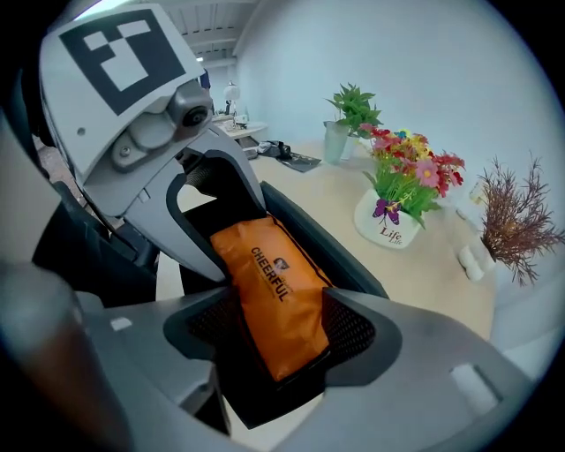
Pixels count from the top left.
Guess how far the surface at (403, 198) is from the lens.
~5.6 inches
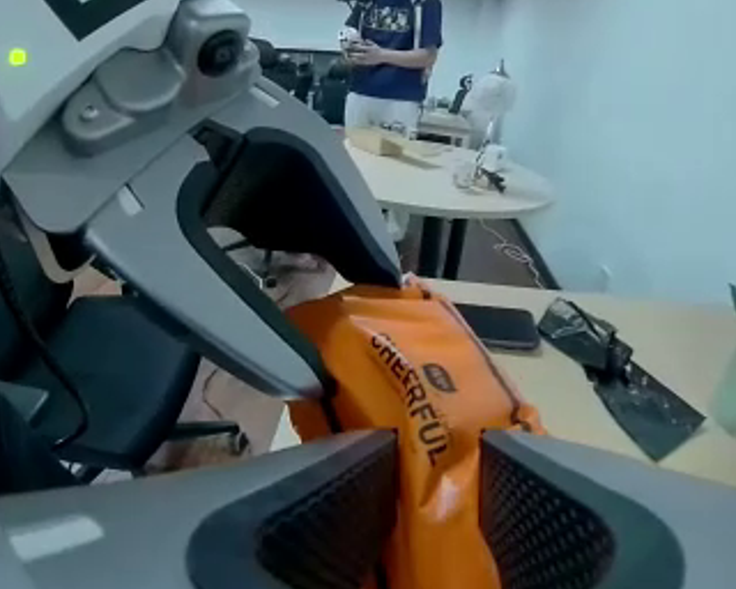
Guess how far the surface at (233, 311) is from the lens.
~4.2 inches
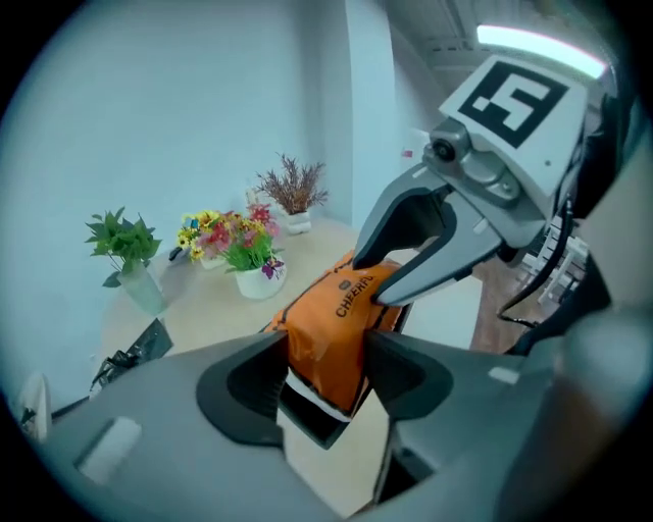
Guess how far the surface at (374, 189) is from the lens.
~41.1 inches
